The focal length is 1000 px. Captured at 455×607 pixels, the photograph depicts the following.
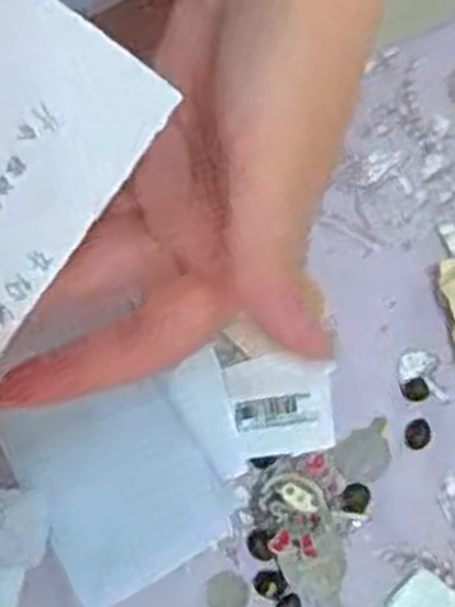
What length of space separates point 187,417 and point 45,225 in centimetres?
22.1

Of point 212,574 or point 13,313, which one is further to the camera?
point 212,574

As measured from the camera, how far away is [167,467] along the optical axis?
45.8 cm

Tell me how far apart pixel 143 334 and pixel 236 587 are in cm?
20.3

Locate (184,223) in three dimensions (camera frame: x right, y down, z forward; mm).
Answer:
(-12, -22, 279)

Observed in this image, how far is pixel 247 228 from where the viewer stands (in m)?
0.230

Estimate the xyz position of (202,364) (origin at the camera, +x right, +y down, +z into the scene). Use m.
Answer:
(-0.011, 0.028, 0.468)

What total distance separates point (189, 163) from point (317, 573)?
0.222m

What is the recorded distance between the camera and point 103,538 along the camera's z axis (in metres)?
0.451

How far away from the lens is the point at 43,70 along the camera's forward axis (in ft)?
0.790

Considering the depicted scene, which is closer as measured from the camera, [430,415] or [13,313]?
[13,313]

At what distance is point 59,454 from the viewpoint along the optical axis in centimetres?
46.2

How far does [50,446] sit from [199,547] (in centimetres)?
8.2

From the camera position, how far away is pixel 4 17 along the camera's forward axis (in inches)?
9.31

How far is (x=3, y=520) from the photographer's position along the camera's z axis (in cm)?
44.1

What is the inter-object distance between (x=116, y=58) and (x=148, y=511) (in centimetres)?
26.3

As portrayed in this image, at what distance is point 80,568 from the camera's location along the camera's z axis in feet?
1.464

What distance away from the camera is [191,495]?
0.452 m

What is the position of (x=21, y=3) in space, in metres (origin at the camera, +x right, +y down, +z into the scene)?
(-0.047, -0.069, 0.234)
